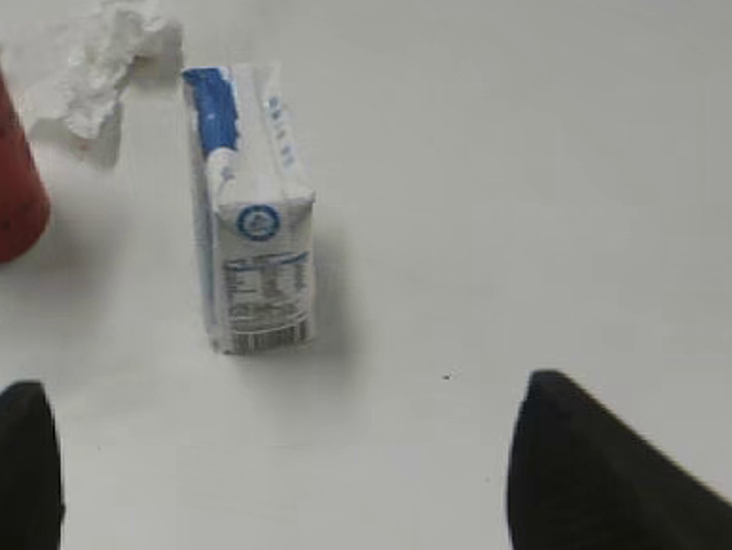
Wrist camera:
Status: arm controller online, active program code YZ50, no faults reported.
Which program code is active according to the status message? YZ50
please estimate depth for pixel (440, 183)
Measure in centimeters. Around 43 cm
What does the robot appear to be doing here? Possibly reaching for a carton
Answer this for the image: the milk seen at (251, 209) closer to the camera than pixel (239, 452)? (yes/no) Yes
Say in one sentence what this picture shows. A gripper's two dark fingers are open above a white surface holding a white and blue carton, a crumpled white tissue or paper, and part of a red object.
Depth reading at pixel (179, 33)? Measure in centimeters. Around 46 cm
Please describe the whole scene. A small white and blue drink carton stands on a plain white surface. To its left are a crumpled white piece of paper or tissue and part of a red object cut off by the edge of the photo. Two dark gripper fingers show at the bottom corners.
